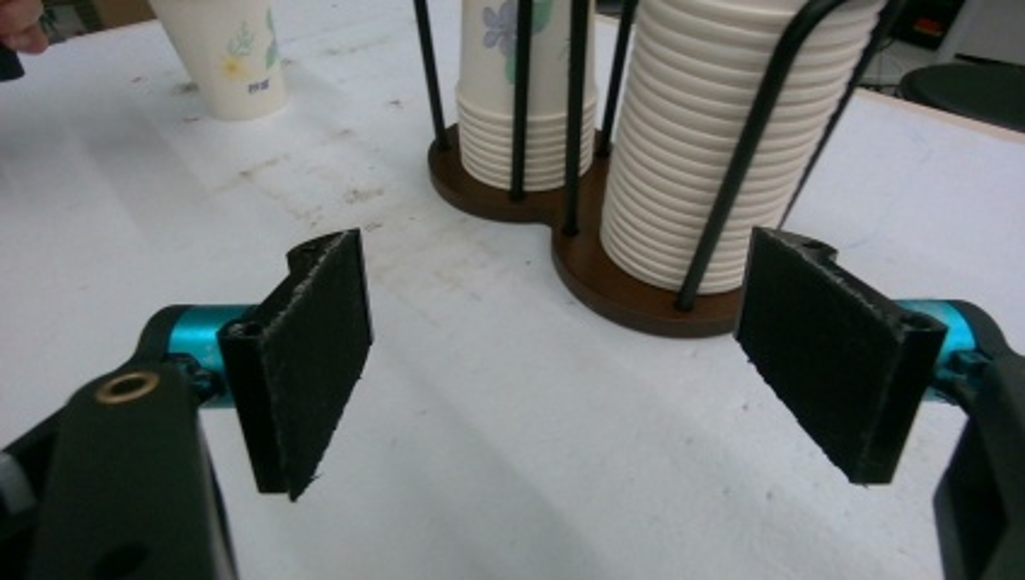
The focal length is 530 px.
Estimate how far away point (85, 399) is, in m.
0.065
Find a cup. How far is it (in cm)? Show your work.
Position in the image: (218, 30)
Endpoints: (184, 63), (277, 45)
Apparent size = √((277 - 184)² + (63 - 45)²) = 95 px
Actual size ≈ 5.7 cm
Depth = focal length × actual size / apparent size = 530 × 5.7 / 95 = 31.8 cm
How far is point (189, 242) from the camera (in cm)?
25.8
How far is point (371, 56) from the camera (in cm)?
43.3
